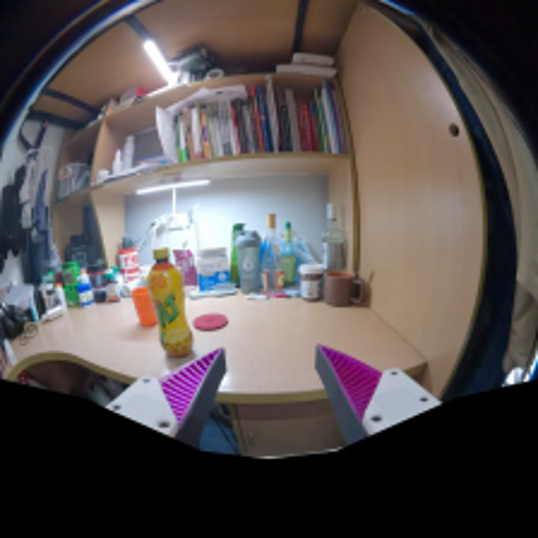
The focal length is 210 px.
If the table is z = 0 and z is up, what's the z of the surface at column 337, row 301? 1.5cm
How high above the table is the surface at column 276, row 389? 0.0cm
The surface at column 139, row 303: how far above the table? 6.6cm
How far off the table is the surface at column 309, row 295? 1.9cm
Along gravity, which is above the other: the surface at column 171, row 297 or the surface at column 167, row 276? The surface at column 167, row 276
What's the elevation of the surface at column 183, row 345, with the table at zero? 3.2cm
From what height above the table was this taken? 23.7cm
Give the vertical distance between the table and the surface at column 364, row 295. 2.5cm
